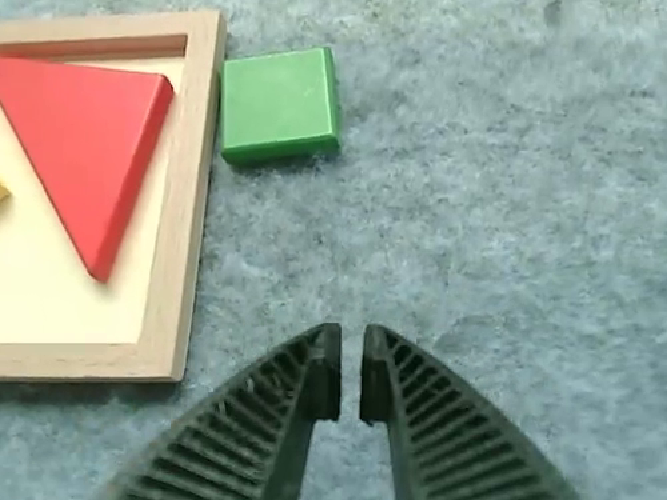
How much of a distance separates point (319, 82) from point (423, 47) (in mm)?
38

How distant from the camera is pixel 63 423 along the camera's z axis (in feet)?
0.55

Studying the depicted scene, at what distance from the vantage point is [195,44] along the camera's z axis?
7.65 inches

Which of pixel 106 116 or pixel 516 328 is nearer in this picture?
pixel 516 328

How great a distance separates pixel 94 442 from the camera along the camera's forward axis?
165 mm

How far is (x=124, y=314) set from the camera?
0.17m

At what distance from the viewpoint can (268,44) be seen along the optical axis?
0.664ft

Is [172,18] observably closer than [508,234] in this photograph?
No

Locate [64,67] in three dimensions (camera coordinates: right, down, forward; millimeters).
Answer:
(-85, -58, 197)

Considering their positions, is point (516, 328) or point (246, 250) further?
point (246, 250)

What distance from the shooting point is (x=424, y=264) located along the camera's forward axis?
0.547ft

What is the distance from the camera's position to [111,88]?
0.627 feet

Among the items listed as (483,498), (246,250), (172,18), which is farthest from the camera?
(172,18)

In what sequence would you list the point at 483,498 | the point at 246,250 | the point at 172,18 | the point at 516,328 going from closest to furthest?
the point at 483,498 → the point at 516,328 → the point at 246,250 → the point at 172,18

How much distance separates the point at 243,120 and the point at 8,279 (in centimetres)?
8.1

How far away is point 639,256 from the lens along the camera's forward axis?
0.16 m

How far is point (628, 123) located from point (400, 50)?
0.07 m

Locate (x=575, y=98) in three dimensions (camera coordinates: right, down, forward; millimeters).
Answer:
(74, -47, 179)

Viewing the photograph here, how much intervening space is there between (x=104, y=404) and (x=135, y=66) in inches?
4.28

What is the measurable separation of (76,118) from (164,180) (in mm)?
33

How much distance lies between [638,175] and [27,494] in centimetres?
18.6

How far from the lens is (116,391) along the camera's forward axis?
0.17 m

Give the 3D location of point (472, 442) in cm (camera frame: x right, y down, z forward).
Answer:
(2.2, 3.0, 9.3)
